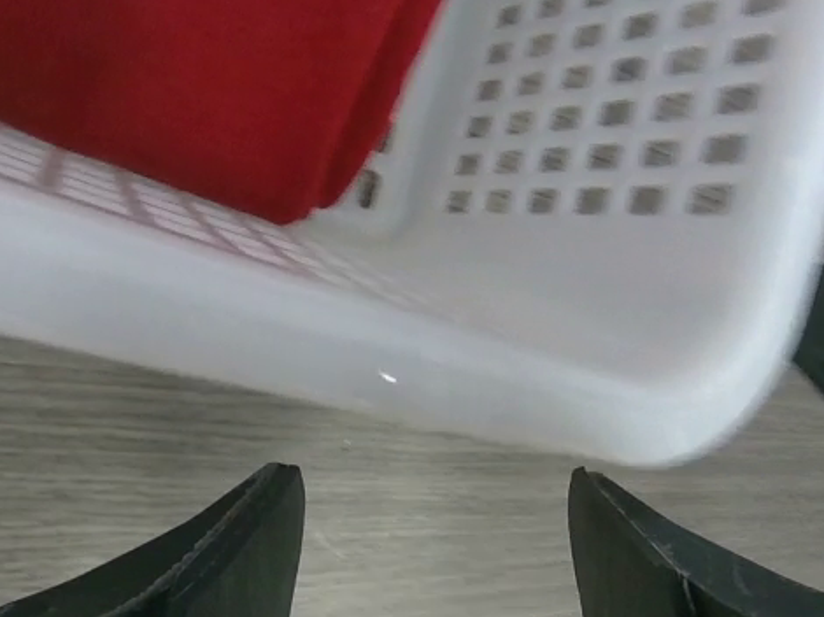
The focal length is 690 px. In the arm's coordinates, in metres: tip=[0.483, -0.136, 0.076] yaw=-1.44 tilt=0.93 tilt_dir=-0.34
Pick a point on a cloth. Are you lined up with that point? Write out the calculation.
Cloth: at (244, 90)
Spot straight below the gripper: (332, 448)
Gap right in the picture ≈ -0.025 m
Gap up in the picture ≈ 0.093 m
Picture right, in the arm's axes = (cos(yaw), sin(yaw)) = (cos(-1.44), sin(-1.44)) = (0.130, -0.991)
Picture up, in the arm's axes = (-sin(yaw), cos(yaw)) = (0.991, 0.130)
Move = gap right × picture right + gap up × picture up = -0.025 × (0.130, -0.991) + 0.093 × (0.991, 0.130) = (0.089, 0.037) m
Target = tip + move = (0.483, -0.136) + (0.089, 0.037) = (0.572, -0.099) m
Distance to move = √(0.089² + 0.037²) = 0.096 m
Lined up (within 0.02 m)? 0.096 ≥ 0.02, so no
